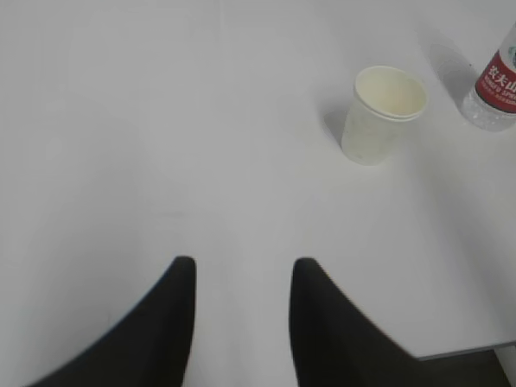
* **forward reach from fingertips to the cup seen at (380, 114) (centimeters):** 27.4
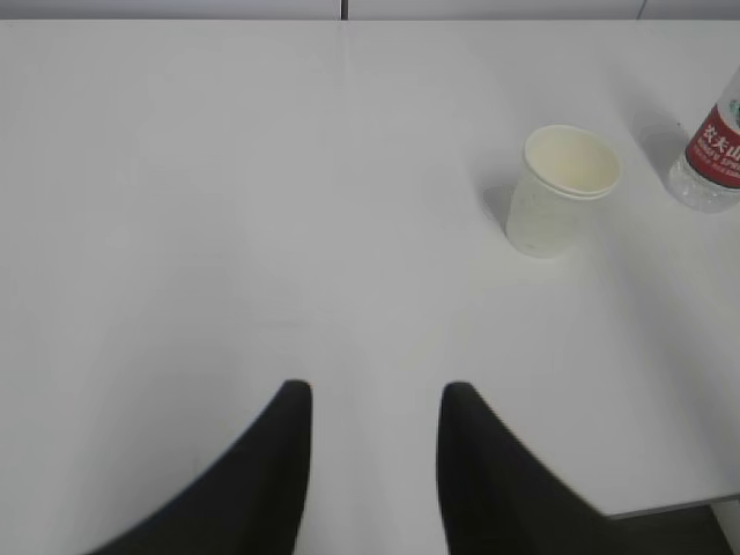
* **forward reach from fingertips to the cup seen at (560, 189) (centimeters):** 27.6
